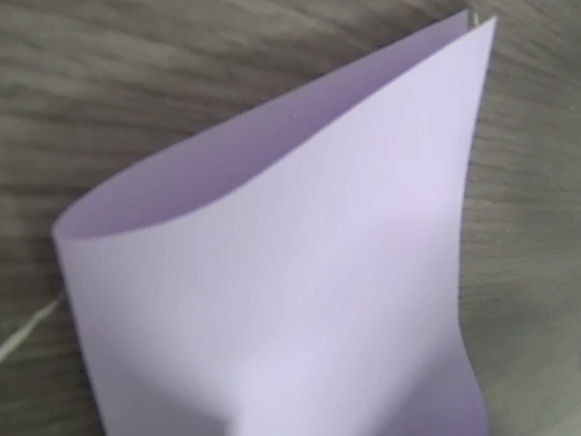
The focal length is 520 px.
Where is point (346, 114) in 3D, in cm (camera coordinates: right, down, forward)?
(0.9, -1.6, 8.9)

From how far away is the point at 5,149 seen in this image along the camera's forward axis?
5.7 centimetres

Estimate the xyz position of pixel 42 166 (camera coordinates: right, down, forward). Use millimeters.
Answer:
(-31, -6, 60)

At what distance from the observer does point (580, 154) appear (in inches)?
7.33

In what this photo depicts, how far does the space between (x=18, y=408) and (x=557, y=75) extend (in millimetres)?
154

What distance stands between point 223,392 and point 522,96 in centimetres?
10.7

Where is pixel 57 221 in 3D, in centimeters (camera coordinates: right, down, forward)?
(-3.0, 0.0, 6.4)

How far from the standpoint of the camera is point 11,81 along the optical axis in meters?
0.06

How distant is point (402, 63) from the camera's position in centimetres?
9.9

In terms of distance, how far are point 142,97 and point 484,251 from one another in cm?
11.5

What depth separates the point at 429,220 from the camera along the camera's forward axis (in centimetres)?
11.9

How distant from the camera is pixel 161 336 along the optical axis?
7.5 cm

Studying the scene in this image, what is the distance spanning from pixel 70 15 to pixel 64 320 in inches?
1.47

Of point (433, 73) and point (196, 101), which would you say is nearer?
point (196, 101)

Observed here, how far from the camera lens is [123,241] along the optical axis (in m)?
0.07

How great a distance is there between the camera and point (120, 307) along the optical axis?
70mm

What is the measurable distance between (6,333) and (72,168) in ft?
0.07

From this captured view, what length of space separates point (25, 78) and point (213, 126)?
28mm

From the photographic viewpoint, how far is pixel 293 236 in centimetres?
8.8
